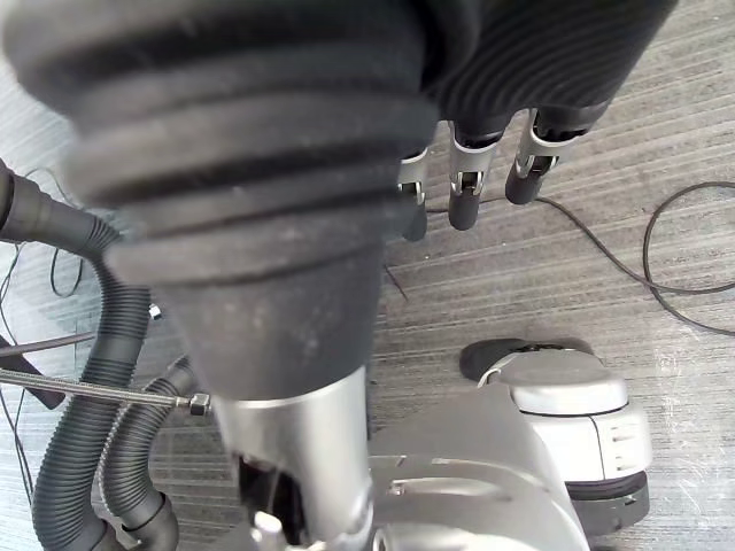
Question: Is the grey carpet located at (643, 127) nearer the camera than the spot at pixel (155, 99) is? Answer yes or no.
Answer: no

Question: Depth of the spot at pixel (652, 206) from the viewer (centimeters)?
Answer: It's roughly 52.5 centimeters from the lens.

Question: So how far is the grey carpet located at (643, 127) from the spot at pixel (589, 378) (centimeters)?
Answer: They're about 53.0 centimeters apart.

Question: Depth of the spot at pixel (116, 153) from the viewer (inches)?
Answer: It's roughly 1.5 inches from the lens.

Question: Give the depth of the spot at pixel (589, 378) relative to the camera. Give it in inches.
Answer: Close to 8.8 inches.

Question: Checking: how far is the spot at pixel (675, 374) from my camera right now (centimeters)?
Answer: About 49.5 centimeters from the camera.

